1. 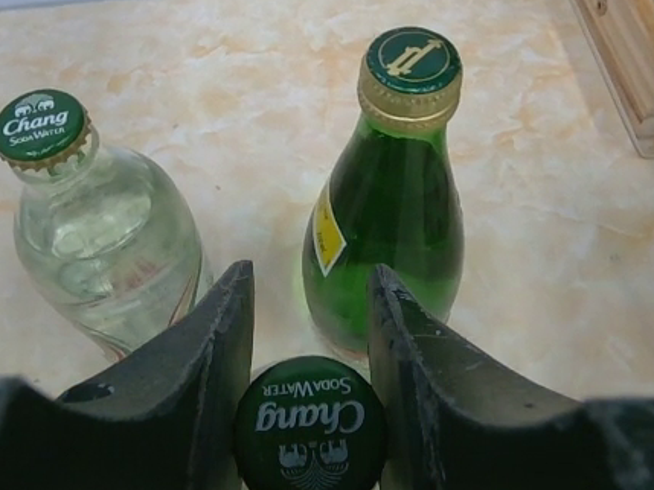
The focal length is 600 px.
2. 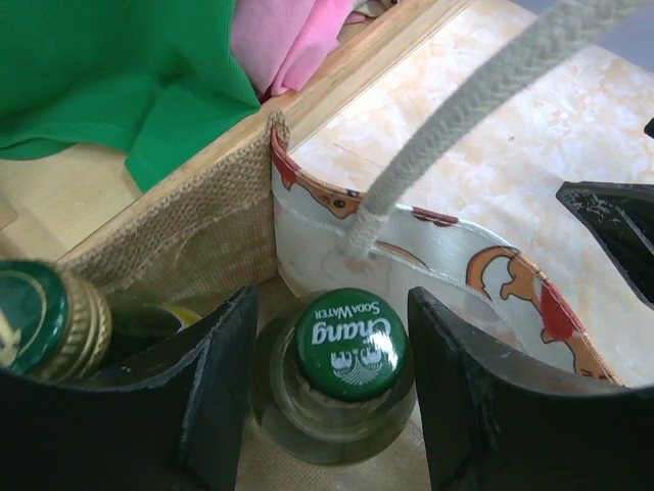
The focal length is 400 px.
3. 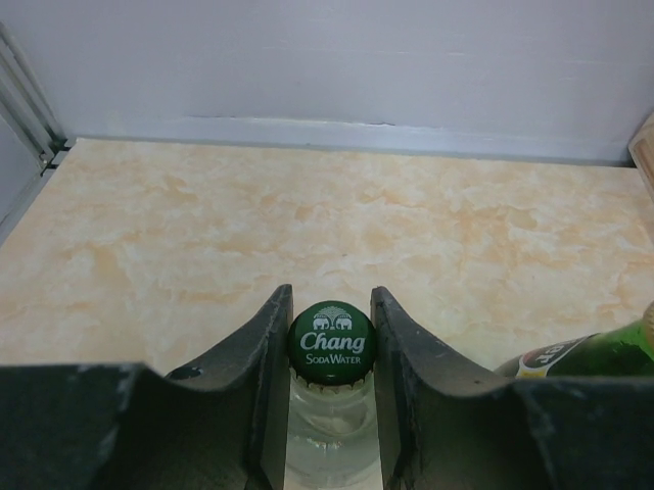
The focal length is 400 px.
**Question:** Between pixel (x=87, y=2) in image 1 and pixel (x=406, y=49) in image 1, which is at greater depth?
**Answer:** pixel (x=87, y=2) in image 1

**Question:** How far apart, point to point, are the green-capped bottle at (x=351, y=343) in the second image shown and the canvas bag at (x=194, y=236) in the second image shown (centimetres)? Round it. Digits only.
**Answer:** 8

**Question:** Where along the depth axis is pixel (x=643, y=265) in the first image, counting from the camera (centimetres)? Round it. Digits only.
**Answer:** 33

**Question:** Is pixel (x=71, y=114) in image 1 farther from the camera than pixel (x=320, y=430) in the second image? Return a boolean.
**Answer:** True

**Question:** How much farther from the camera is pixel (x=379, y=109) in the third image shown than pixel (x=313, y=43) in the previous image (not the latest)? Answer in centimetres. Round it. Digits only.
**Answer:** 19

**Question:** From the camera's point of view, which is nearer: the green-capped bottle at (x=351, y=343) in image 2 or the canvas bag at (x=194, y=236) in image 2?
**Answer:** green-capped bottle

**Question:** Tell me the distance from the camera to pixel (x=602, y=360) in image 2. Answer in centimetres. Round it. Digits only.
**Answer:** 11

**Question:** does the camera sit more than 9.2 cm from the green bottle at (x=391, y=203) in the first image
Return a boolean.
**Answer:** True

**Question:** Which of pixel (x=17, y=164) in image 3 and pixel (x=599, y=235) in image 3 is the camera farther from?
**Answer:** pixel (x=17, y=164) in image 3

